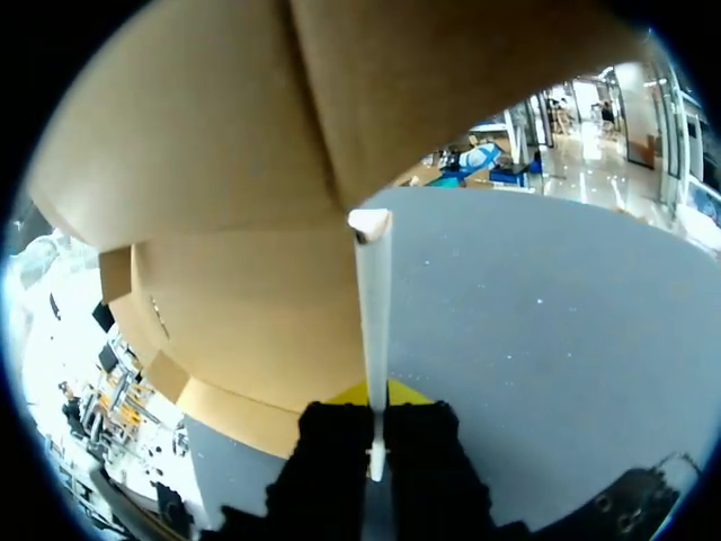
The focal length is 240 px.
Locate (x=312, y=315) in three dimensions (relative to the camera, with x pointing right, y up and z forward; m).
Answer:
(-0.029, -0.012, 0.105)

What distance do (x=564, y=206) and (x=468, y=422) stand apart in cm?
38.4

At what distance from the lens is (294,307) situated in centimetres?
10.5

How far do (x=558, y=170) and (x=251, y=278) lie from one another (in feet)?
11.659

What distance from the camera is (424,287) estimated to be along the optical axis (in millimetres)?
275

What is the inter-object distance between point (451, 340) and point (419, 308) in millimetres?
58

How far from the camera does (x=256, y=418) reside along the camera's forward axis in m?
0.142

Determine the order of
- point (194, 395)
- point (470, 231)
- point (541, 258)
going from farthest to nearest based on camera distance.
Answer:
point (470, 231)
point (541, 258)
point (194, 395)

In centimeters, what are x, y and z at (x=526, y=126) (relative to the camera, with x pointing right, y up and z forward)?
(160.4, 171.9, 168.7)

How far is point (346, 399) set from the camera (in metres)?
0.087

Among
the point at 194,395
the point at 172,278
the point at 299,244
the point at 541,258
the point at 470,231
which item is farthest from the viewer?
the point at 470,231

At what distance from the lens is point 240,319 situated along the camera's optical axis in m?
0.115

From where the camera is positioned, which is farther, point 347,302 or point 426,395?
point 426,395

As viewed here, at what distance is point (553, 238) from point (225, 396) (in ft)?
1.353

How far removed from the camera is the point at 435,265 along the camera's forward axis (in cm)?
30.0

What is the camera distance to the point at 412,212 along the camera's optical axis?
45.6cm

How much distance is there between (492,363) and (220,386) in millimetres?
229

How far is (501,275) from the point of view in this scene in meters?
0.243

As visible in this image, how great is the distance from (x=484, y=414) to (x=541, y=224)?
0.947 ft

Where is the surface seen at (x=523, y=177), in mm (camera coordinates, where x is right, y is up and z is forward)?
(1411, 1061, 1762)

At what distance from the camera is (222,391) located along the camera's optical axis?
15.5cm

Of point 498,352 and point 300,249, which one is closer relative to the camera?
point 300,249

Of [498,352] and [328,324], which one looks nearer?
[328,324]
